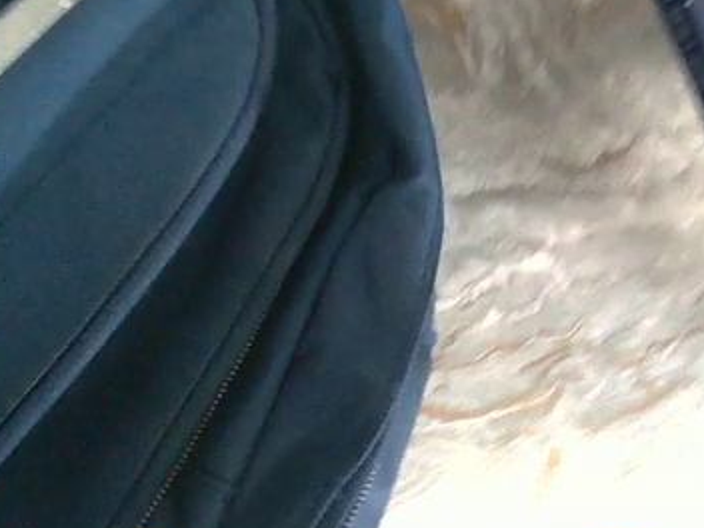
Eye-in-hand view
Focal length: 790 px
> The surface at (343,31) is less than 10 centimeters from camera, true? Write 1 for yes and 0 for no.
0
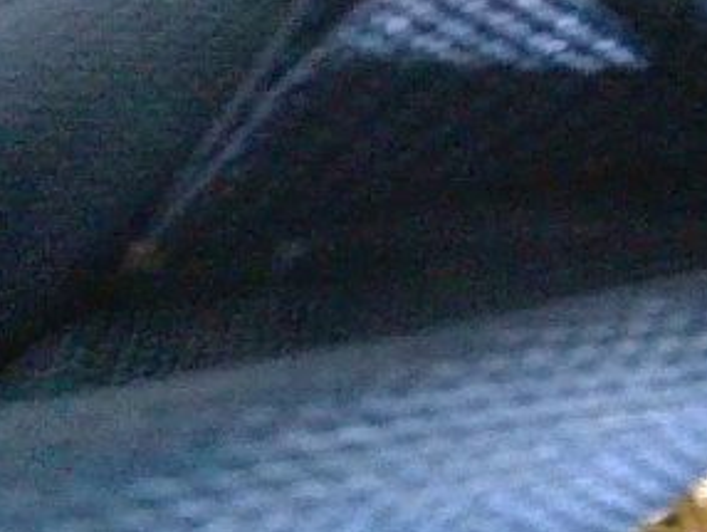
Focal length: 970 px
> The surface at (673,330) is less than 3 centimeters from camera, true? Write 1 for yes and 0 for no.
0
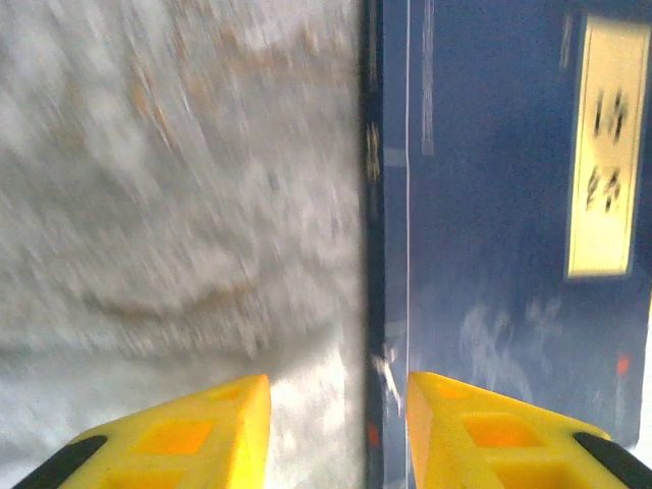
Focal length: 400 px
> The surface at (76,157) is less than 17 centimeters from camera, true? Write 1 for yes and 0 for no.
1
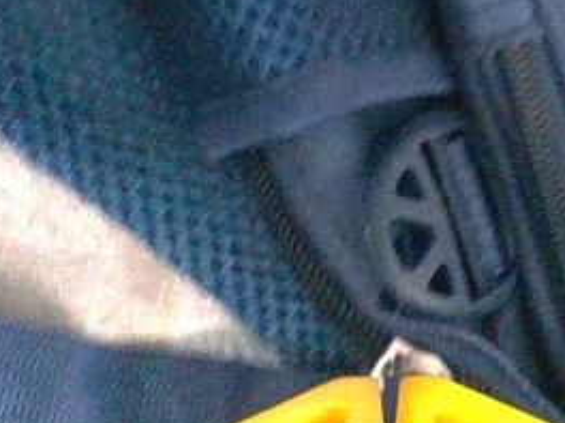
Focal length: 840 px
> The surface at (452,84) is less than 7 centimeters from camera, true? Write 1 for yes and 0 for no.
0
